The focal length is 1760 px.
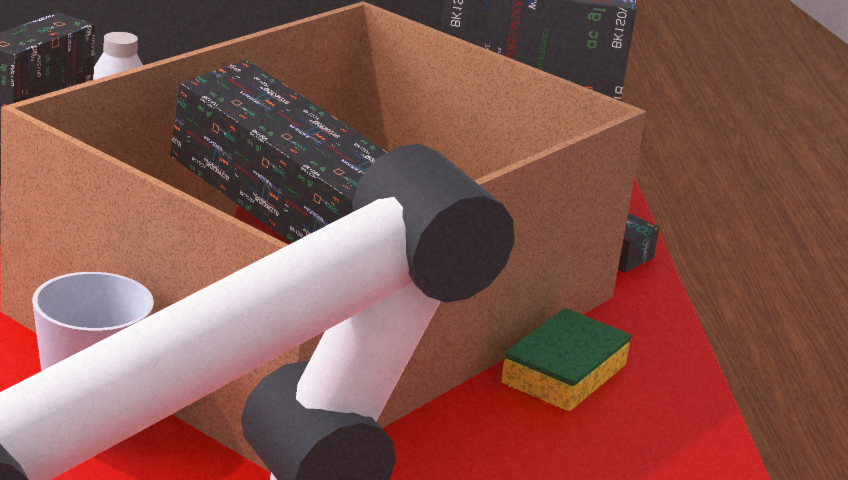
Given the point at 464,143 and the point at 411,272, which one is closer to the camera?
the point at 411,272

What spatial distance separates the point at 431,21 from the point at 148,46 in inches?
12.41

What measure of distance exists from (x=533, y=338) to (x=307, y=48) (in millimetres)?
346

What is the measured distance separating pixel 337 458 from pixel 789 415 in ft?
6.985

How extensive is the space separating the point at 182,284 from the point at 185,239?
3.5 centimetres

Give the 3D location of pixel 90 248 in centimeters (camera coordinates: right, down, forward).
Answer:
(-23.7, 0.6, 125.1)

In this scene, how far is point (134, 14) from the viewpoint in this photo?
76.03 inches

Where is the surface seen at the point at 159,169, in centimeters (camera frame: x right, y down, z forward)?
(-21.3, -5.7, 141.9)

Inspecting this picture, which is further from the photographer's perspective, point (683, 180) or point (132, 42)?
point (683, 180)

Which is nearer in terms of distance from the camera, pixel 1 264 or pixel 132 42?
pixel 1 264

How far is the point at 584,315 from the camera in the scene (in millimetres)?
1384

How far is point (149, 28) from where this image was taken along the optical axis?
194.0 cm

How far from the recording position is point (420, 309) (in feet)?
3.350

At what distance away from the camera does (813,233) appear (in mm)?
3706

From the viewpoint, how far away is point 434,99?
60.25 inches

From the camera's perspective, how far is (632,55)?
14.918ft

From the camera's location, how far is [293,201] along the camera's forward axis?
128.5 cm
